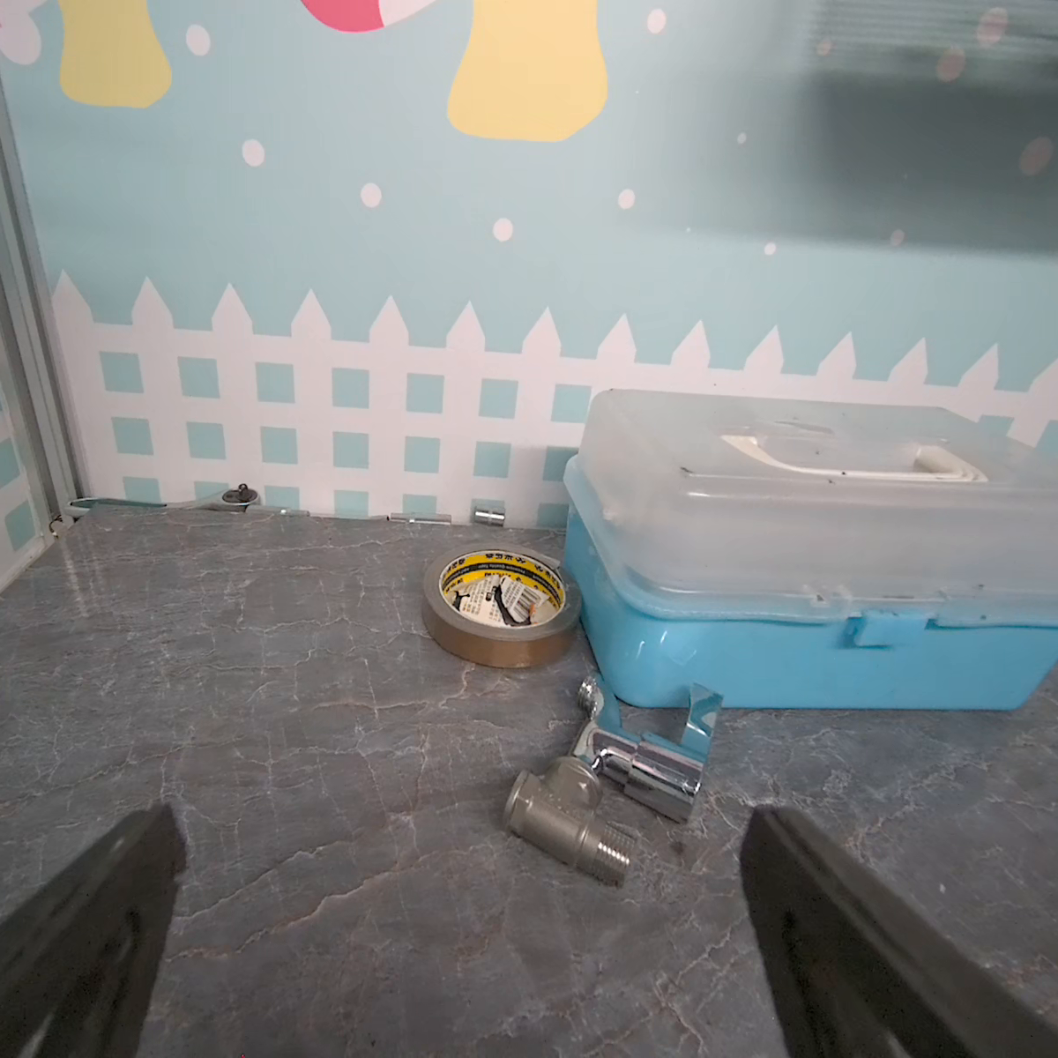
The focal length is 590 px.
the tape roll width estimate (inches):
3.7
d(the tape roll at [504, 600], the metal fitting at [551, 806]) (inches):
5.6
